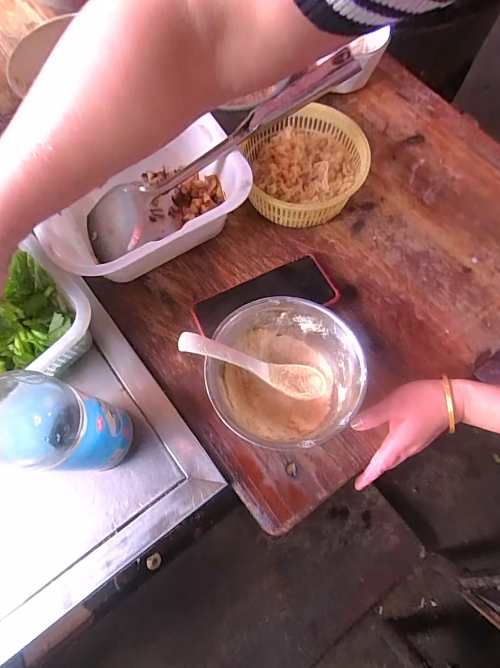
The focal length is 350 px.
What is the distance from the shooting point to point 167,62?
0.709 feet

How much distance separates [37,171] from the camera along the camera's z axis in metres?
0.241

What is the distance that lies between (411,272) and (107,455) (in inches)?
15.62

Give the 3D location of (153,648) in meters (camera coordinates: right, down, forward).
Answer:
(-0.251, 0.816, 0.828)

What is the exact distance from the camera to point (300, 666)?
0.846 m

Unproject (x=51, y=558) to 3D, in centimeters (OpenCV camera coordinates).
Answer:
(-19.4, 22.0, 32.1)

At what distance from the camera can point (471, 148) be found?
20.08 inches

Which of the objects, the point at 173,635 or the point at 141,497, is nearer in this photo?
the point at 141,497

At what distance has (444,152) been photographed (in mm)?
508

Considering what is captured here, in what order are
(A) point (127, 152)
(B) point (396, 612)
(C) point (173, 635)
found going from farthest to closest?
1. (B) point (396, 612)
2. (C) point (173, 635)
3. (A) point (127, 152)

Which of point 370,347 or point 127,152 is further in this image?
point 370,347

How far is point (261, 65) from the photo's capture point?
0.231 m

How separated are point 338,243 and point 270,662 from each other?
1.102m

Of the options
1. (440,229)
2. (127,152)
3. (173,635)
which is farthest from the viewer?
(173,635)

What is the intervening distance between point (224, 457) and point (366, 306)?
24.1 centimetres

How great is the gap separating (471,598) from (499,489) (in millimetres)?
401

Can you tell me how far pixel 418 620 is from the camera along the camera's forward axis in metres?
0.930

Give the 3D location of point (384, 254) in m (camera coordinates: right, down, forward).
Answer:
(0.168, -0.096, 0.443)

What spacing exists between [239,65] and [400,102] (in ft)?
1.375

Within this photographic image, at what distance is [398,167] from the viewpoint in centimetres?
49.4

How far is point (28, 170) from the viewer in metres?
0.239

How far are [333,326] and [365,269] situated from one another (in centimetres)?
13.6

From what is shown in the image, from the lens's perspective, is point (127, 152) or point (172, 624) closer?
point (127, 152)
